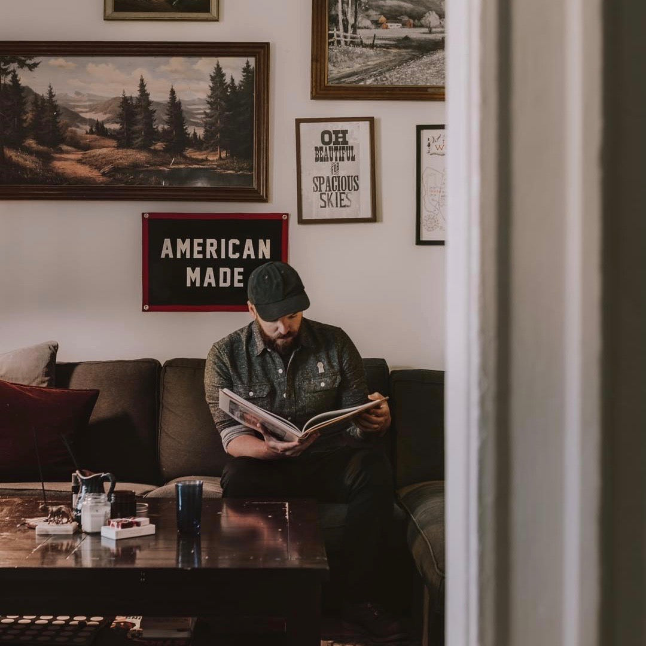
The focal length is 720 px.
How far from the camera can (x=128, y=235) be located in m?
3.15

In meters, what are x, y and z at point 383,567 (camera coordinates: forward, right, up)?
(2.33, 0.19, -0.79)

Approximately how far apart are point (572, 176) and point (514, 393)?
96mm

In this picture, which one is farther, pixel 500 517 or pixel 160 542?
pixel 160 542

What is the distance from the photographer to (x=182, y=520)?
1.67m

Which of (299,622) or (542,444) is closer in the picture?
(542,444)

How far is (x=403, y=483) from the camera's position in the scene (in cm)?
263

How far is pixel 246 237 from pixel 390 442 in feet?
3.55

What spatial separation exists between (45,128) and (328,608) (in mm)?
2304

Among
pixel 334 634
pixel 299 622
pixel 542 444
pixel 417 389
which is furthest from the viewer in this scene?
pixel 417 389

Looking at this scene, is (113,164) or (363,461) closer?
(363,461)

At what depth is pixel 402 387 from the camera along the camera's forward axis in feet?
8.99

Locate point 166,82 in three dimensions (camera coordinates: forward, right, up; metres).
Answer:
(3.13, -0.68, 1.05)

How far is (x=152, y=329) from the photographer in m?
3.14

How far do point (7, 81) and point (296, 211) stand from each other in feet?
4.52

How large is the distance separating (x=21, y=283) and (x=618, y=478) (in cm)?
319

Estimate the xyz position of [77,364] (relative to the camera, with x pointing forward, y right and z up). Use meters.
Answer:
(2.86, -0.97, -0.16)

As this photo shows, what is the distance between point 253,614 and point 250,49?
244 centimetres

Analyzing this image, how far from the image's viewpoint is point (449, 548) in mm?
332

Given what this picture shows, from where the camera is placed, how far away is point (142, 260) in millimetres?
3135

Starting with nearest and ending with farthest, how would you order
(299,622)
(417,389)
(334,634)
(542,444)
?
(542,444) → (299,622) → (334,634) → (417,389)

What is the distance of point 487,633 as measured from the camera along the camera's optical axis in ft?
1.01

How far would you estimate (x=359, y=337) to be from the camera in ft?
10.3
